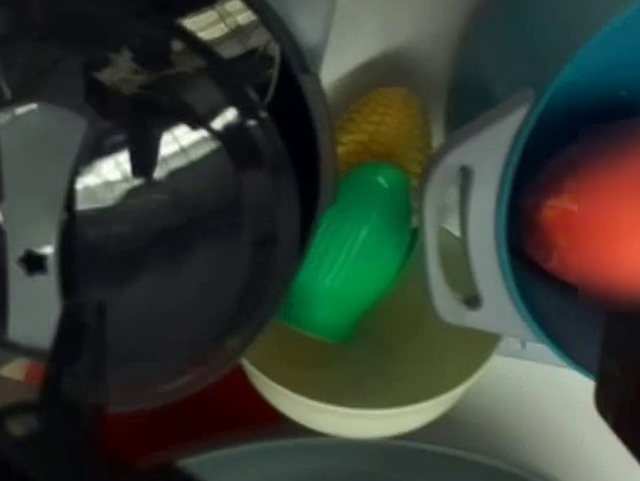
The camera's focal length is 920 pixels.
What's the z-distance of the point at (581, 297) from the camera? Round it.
approximately 0.28 metres
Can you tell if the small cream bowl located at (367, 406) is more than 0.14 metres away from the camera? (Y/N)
Y
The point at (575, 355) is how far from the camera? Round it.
approximately 0.25 metres
